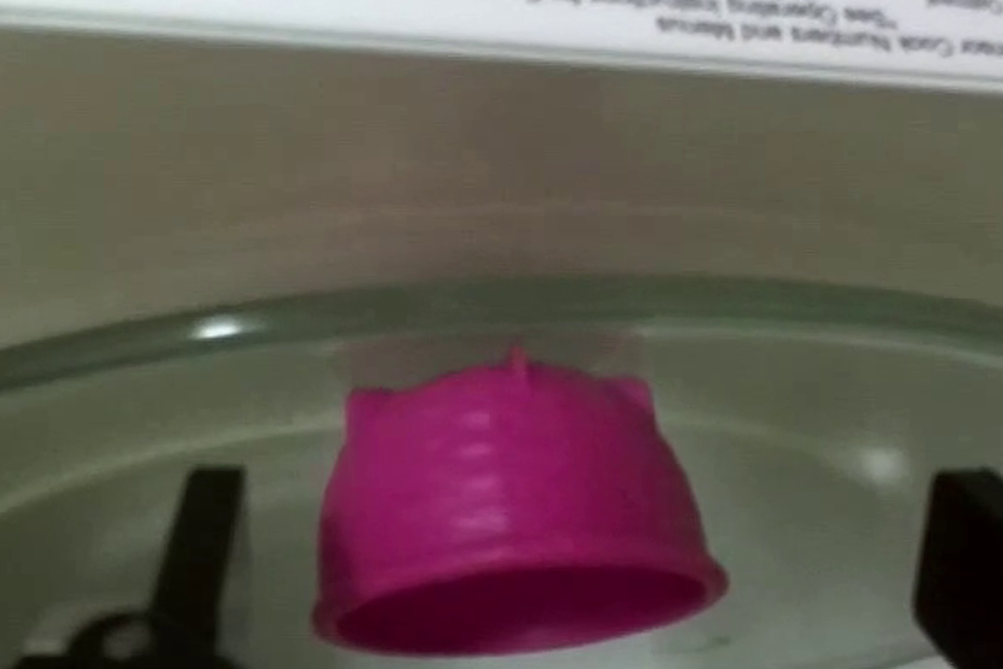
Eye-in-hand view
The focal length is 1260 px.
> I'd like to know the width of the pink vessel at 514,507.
5.3 centimetres
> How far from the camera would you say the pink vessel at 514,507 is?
16.5 centimetres
